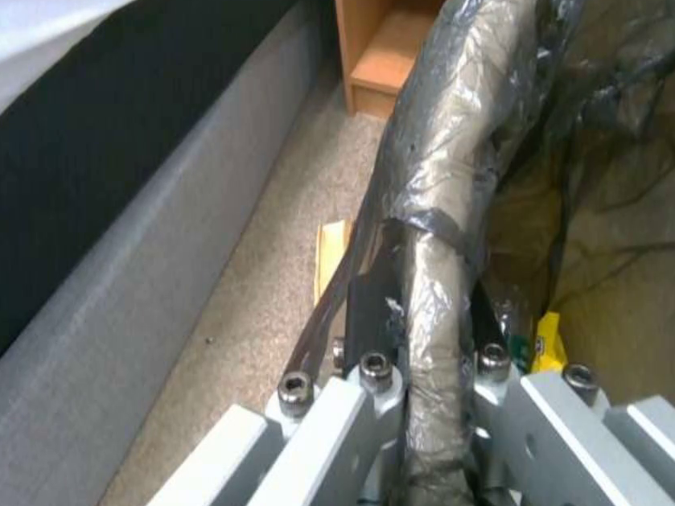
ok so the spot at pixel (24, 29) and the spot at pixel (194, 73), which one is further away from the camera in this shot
the spot at pixel (194, 73)
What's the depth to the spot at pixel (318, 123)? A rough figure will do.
79 cm
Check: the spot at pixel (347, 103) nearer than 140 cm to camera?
yes
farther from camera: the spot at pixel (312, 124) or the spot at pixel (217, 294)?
the spot at pixel (312, 124)
